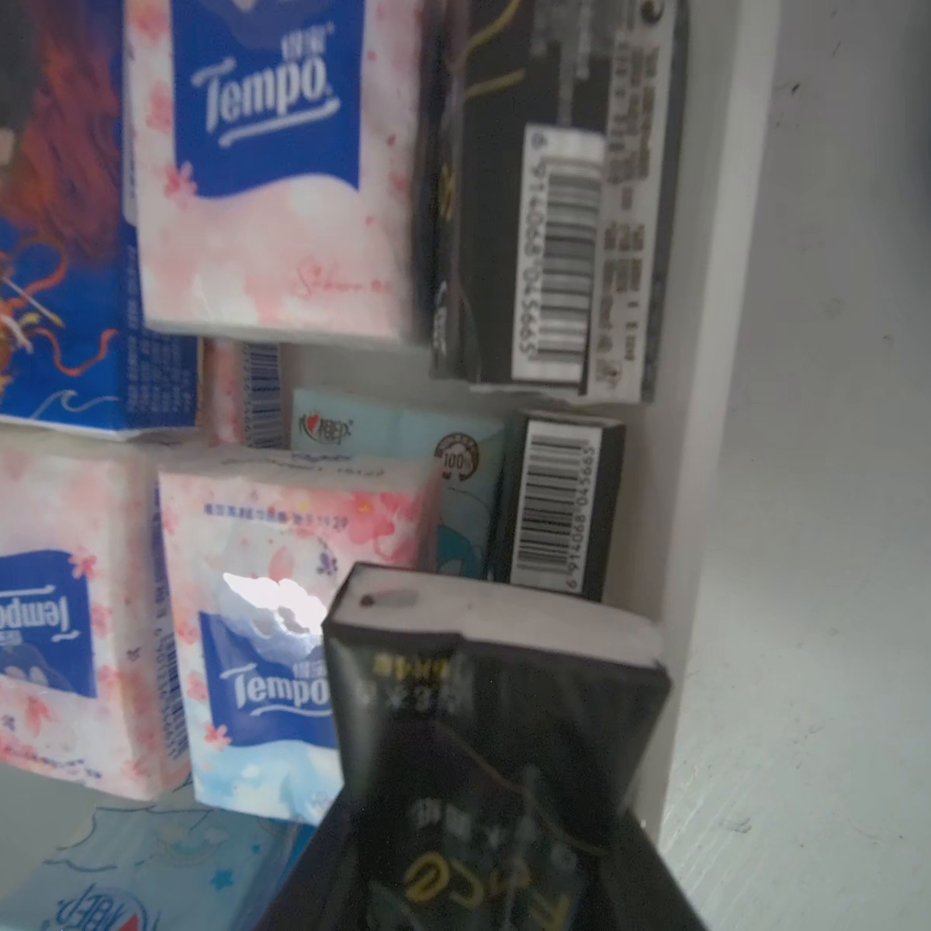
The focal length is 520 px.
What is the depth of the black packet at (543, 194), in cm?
8.2
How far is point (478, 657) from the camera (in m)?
0.066
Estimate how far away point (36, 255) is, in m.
0.104
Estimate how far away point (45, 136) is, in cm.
10.0
